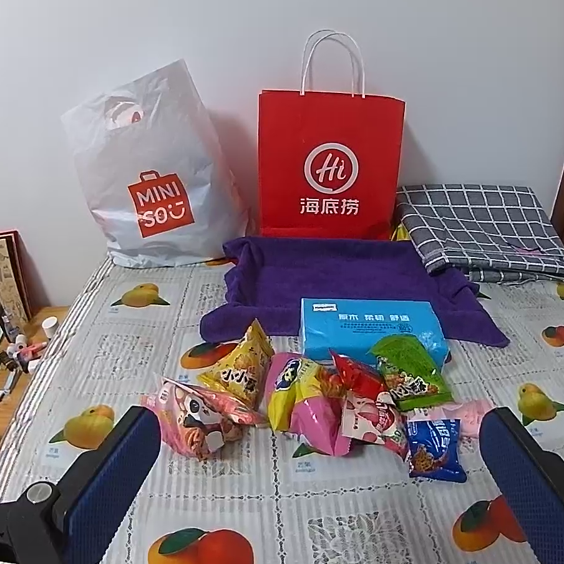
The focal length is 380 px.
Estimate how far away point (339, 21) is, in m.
0.526
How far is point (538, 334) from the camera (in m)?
0.500
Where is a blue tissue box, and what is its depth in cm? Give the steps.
Location: (346, 327)
Edges: (300, 329), (442, 336)
Size in the image = √((442 − 300)² + (336 − 329)²) = 142 px
Physical size ≈ 15.2 cm
Distance from the camera = focal length × physical size / size in the image = 380 × 15.2 / 142 = 40.7 cm
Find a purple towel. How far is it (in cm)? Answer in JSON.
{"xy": [273, 274], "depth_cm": 58.5}
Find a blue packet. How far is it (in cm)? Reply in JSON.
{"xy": [433, 443], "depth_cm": 31.9}
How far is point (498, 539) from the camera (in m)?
0.253
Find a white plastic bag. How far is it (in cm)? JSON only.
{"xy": [156, 181], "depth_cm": 51.0}
